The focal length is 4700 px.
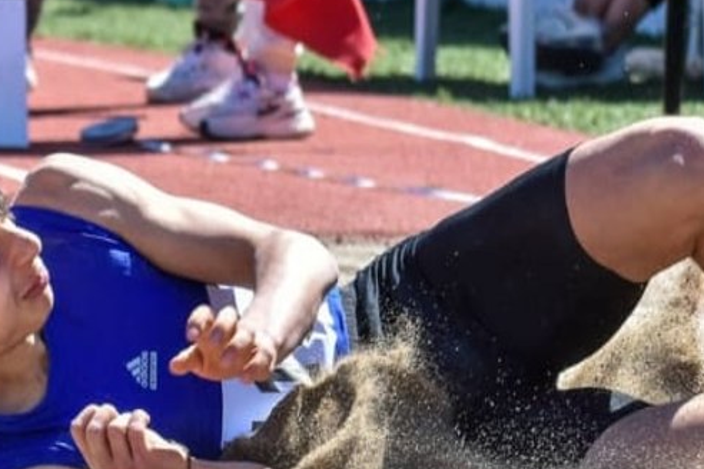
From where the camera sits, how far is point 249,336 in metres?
6.42

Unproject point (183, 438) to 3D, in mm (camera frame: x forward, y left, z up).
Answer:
(7060, 252, -306)

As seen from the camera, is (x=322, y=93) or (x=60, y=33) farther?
(x=60, y=33)

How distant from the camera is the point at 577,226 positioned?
715 cm

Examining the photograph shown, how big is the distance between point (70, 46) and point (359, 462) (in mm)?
15503

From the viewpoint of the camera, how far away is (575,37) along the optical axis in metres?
18.1

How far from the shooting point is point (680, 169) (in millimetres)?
6979

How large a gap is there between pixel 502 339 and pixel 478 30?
16.3 metres

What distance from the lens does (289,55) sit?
49.8 feet

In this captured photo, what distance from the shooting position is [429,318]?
744 centimetres

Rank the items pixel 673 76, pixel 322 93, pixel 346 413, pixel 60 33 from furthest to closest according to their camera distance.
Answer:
pixel 60 33 > pixel 322 93 > pixel 673 76 > pixel 346 413

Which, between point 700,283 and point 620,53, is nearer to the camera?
point 700,283

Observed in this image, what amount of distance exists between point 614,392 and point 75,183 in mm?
901

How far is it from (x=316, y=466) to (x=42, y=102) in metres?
11.0

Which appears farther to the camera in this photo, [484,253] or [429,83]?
[429,83]

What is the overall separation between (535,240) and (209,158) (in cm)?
751

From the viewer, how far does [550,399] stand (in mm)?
7175

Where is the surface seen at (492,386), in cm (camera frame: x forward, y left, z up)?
(727, -22, -24)

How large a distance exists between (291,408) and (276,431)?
6cm

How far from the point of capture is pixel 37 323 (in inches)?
267

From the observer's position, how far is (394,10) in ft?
84.1

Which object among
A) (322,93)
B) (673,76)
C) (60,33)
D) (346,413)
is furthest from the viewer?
(60,33)

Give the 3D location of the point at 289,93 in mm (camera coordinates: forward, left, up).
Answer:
(15531, 206, 466)
